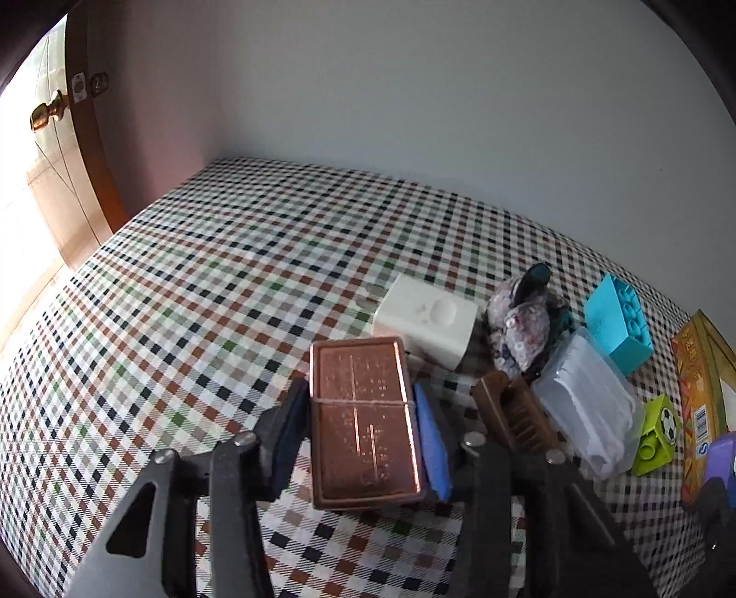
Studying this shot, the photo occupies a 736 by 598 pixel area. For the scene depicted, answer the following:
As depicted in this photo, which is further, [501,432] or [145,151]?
[145,151]

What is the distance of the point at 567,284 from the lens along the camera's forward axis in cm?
18.2

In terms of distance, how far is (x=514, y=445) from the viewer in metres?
0.095

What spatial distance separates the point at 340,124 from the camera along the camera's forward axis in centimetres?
25.1

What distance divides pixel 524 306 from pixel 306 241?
0.147m

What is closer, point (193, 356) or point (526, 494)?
point (526, 494)

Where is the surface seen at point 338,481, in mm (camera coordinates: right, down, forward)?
(-8, 59, 87)

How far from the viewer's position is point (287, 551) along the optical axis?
0.077 meters

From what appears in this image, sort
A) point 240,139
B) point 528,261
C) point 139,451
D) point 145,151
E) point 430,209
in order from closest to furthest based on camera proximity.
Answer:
point 139,451 → point 528,261 → point 430,209 → point 240,139 → point 145,151

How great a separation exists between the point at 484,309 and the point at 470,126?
0.591 feet

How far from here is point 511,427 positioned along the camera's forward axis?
0.103 meters

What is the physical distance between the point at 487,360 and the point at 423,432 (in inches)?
2.52

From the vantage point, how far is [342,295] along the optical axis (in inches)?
6.38

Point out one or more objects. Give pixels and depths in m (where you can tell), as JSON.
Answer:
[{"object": "sequined pouch", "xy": [522, 327], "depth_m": 0.115}, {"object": "purple block", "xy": [720, 456]}, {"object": "copper-coloured flat case", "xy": [359, 364], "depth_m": 0.118}, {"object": "brown comb", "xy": [515, 414], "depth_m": 0.105}, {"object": "white charger", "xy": [423, 322], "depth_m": 0.126}, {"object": "teal brick", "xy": [619, 320]}]

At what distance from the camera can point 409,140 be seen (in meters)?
0.240

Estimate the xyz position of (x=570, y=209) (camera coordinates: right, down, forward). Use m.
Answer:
(0.215, -0.107, 0.214)

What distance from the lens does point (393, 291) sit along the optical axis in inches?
5.43

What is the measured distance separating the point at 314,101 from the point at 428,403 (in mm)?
305
